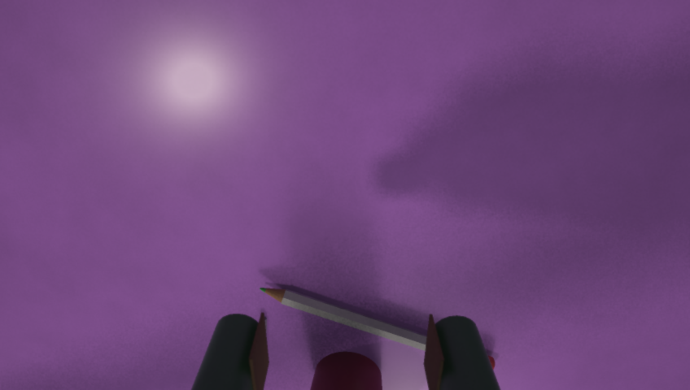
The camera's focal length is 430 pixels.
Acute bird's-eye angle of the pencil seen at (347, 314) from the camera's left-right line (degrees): 19
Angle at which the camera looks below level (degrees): 63
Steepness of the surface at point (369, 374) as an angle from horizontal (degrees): 87
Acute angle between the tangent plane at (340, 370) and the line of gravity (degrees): 3
